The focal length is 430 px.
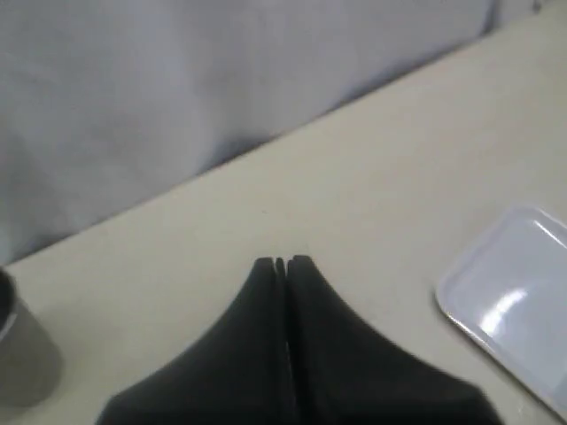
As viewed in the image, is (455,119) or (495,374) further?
(455,119)

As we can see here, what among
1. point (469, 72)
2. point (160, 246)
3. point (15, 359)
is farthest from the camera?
point (469, 72)

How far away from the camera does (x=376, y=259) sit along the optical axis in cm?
48.5

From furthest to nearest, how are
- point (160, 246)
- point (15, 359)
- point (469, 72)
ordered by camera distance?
point (469, 72) → point (160, 246) → point (15, 359)

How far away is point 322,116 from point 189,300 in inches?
13.19

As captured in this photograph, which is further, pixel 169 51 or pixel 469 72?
pixel 469 72

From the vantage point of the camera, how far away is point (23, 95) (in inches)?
14.75

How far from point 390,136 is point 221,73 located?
0.255m

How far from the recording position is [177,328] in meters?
0.431

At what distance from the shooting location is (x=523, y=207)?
0.532 m

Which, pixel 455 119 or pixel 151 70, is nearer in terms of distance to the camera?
pixel 151 70

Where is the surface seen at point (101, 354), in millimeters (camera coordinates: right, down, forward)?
(-170, 152, 414)

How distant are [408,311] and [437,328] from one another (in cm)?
3.1

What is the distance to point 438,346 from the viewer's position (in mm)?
426

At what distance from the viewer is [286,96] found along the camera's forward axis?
57.3 centimetres

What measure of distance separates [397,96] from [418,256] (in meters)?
0.280

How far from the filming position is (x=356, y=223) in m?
0.515

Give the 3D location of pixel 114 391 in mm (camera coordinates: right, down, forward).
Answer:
(-150, 178, 395)

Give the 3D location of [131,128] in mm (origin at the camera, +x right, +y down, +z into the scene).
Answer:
(-159, -68, 464)

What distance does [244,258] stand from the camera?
48.1cm

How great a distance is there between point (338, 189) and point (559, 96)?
399 millimetres

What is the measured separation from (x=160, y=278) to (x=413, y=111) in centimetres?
42.4

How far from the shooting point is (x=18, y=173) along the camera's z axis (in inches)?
16.55
